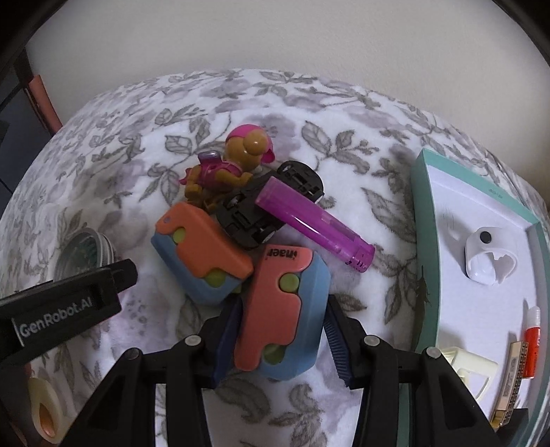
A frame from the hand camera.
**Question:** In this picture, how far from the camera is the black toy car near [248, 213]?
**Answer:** I'd say 12.0 centimeters.

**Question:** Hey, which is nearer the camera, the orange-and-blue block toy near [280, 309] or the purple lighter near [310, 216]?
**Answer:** The orange-and-blue block toy is closest.

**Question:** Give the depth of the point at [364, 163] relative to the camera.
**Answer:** That's 17.6 centimeters.

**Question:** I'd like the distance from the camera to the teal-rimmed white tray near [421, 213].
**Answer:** I'd say 13.2 centimeters.

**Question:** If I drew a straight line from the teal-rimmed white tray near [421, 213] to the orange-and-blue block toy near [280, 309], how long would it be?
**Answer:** About 12.1 centimeters.

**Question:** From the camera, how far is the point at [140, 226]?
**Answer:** Around 15.2 centimeters.

